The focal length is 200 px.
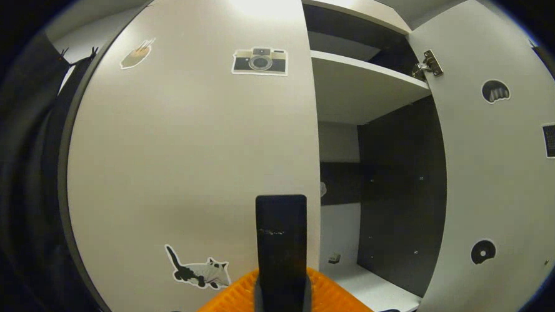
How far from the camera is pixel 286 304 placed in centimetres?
10.0

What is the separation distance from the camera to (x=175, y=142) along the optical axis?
14.0cm

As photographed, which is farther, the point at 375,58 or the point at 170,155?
the point at 375,58

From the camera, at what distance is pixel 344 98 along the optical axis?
32.6 centimetres

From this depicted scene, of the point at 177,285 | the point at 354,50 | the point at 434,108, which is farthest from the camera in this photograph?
the point at 354,50

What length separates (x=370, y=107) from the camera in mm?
365

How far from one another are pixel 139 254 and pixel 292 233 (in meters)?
0.13

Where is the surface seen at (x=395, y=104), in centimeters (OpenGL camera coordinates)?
(23.0, 12.0, -33.2)

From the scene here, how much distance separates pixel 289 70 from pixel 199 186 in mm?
137

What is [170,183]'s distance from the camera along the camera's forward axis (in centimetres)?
13.4

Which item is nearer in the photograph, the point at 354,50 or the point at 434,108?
the point at 434,108

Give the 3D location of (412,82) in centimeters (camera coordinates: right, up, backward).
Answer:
(20.3, 13.4, -23.4)

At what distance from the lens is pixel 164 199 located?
0.13 metres

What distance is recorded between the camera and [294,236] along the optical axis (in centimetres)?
11.1

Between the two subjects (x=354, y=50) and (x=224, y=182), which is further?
(x=354, y=50)

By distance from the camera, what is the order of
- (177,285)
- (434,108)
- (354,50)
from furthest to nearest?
1. (354,50)
2. (434,108)
3. (177,285)

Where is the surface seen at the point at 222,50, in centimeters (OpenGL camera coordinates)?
(-5.3, 11.7, -16.4)

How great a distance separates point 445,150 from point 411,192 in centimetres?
12.7

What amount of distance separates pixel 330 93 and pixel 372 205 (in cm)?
33.3

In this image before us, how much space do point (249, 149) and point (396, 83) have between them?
253 millimetres

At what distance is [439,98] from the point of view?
23.6 cm

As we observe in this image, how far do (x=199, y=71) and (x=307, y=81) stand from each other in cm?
9.8

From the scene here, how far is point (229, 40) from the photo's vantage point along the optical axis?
168 millimetres
